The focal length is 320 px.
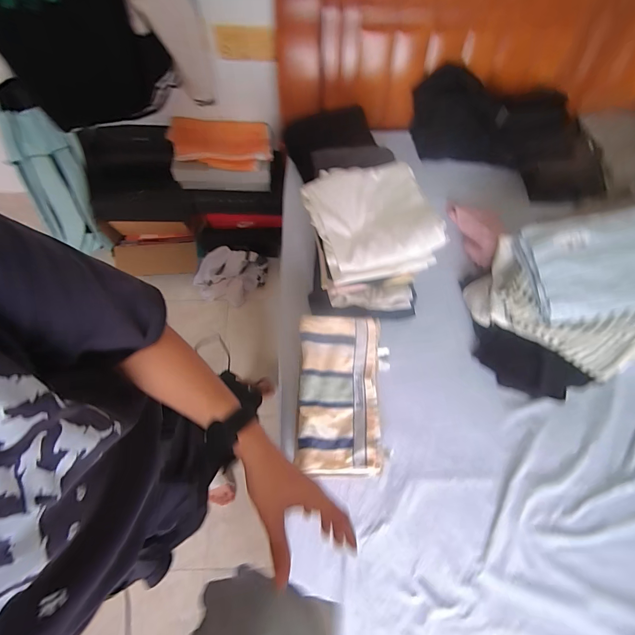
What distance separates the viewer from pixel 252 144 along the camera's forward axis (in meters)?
1.147

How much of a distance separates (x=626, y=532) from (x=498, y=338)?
454 millimetres

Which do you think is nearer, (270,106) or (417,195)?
(417,195)

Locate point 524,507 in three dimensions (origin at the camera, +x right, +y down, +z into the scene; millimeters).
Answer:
(433, 397, 701)

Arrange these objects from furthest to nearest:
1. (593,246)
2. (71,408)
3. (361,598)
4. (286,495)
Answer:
(593,246) → (361,598) → (286,495) → (71,408)

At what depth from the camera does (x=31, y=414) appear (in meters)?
0.185

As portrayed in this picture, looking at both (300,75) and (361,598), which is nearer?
(361,598)

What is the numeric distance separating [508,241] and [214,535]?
131.8 centimetres

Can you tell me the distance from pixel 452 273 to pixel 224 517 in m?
1.120

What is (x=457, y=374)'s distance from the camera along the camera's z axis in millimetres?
782

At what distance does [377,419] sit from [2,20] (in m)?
1.243

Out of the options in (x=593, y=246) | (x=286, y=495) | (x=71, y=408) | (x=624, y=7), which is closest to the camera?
(x=71, y=408)

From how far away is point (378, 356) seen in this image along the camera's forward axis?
75.4 centimetres

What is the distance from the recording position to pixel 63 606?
0.225 metres

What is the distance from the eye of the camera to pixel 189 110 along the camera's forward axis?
3.425 feet

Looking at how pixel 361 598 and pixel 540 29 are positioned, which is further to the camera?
pixel 540 29

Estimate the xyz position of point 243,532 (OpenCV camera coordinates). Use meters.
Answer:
(-0.259, 0.744, 1.150)

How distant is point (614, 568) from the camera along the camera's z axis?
2.216 feet

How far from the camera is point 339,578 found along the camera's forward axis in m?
0.656

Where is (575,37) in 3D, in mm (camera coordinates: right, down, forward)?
(690, -752, 852)

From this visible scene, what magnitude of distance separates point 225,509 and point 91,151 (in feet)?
4.431

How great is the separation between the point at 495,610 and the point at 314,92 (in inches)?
54.92

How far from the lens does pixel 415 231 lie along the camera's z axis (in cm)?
63.7
